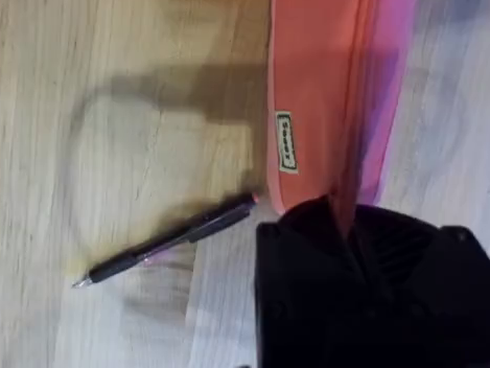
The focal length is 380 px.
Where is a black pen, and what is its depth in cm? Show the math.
Location: (168, 239)
Endpoints: (83, 286), (256, 198)
Size in pixels = sqrt((256 - 83)^2 + (286 - 198)^2) = 194 px
Actual size: about 14.2 cm
Depth = focal length * actual size / size in pixels = 380 * 14.2 / 194 = 27.8 cm
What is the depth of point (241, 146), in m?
0.27
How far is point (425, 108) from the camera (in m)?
0.27
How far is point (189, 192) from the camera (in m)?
0.27
